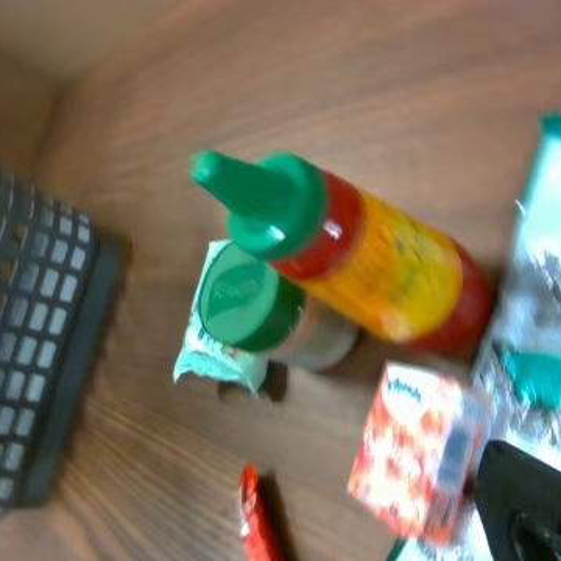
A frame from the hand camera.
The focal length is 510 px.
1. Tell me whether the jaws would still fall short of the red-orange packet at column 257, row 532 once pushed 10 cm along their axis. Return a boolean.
true
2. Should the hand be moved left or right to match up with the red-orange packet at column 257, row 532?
Looks like right.
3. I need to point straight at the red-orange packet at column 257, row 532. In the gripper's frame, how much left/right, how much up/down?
Shift 0.014 m right and 0.204 m down.
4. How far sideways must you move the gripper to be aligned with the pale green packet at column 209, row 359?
Something like 0.019 m left.
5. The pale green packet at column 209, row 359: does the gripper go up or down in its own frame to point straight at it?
The gripper should go down.
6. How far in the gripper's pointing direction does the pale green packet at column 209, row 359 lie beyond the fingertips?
The pale green packet at column 209, row 359: 0.234 m.
